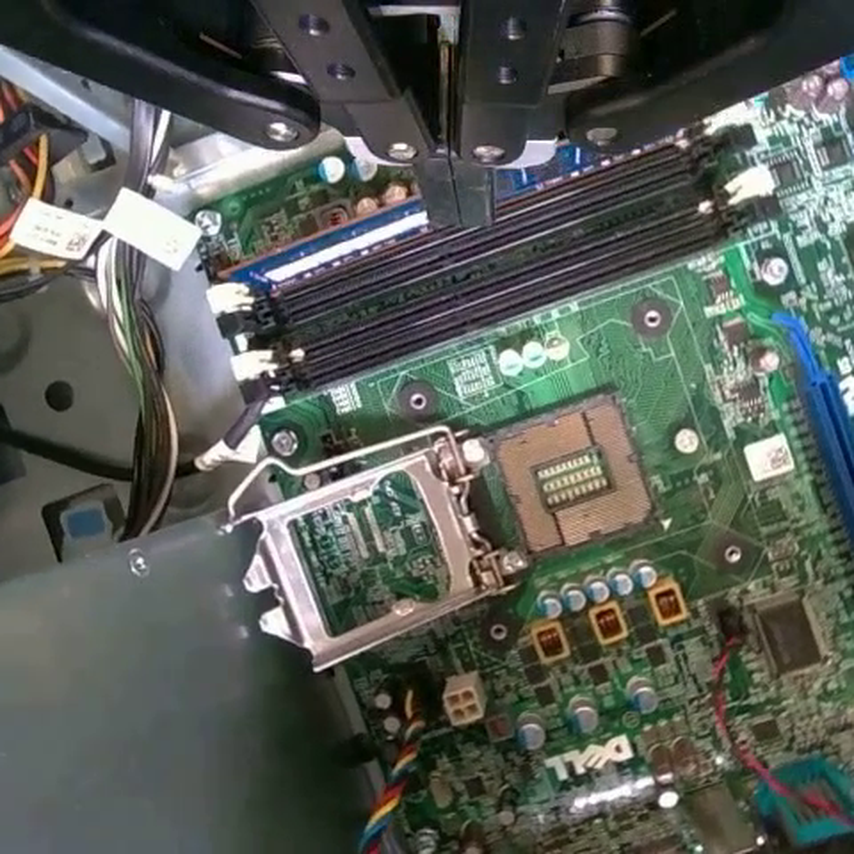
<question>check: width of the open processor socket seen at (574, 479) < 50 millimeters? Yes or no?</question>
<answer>yes</answer>
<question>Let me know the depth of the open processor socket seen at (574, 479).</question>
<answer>212 millimeters</answer>
